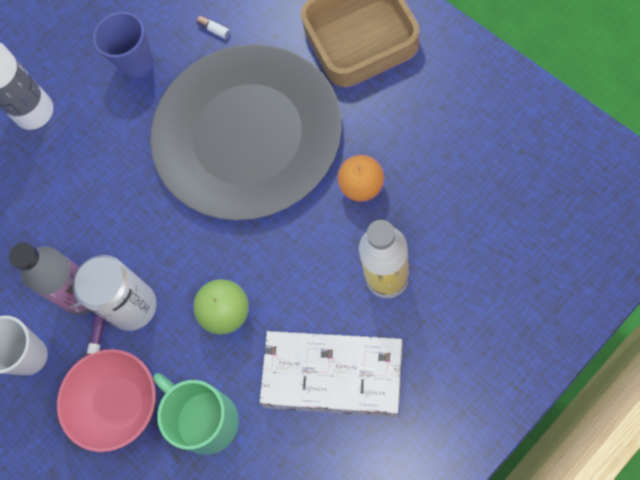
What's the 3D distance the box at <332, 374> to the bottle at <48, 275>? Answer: 35.1 cm
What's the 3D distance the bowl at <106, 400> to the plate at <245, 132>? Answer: 40.0 cm
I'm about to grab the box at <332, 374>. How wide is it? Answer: 9.1 cm
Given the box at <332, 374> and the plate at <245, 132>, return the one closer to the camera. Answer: The box
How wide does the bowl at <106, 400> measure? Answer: 11.6 cm
